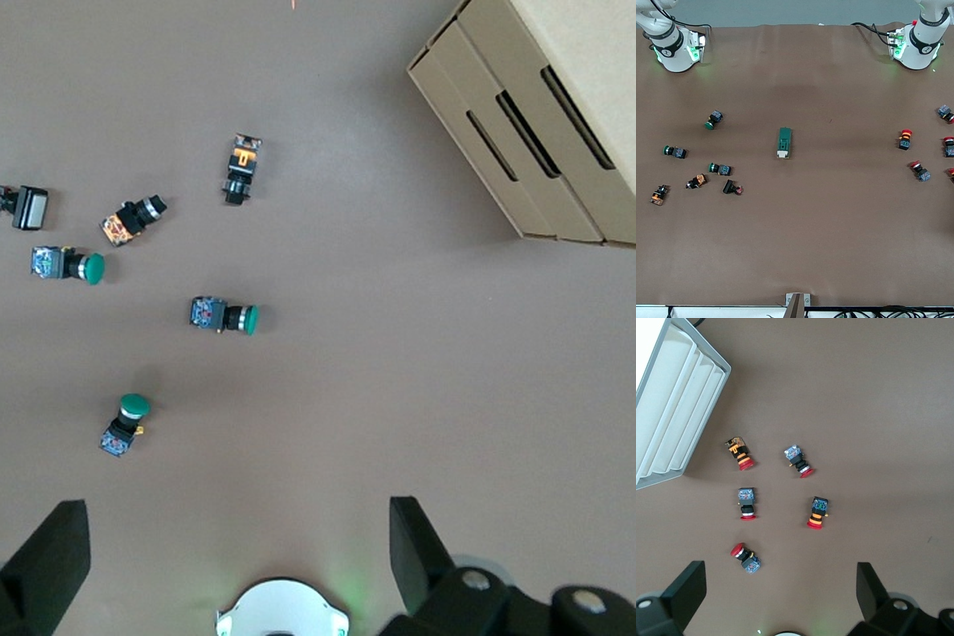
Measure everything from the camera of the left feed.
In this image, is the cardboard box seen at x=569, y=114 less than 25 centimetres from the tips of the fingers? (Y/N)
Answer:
N
